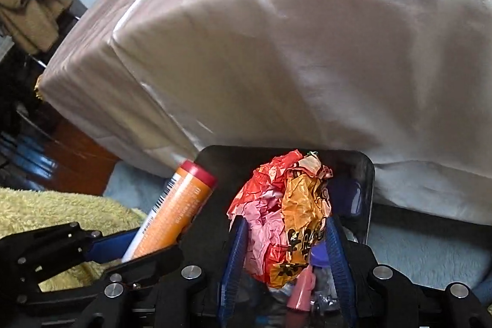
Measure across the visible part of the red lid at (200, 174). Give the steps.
Physical size ≈ 2.6 cm
Opposite edges: (183, 162), (215, 184)
Apparent size = √((215 - 183)² + (184 - 162)²) = 39 px
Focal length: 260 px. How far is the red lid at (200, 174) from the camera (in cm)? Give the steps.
Distance from the camera = focal length · physical size / apparent size = 260 · 2.6 / 39 = 17.3 cm
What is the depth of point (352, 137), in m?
0.209
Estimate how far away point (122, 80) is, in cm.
23.2
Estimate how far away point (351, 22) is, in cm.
11.7
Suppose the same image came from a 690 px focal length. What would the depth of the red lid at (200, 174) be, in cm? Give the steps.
Distance from the camera = focal length · physical size / apparent size = 690 · 2.6 / 39 = 46.0 cm
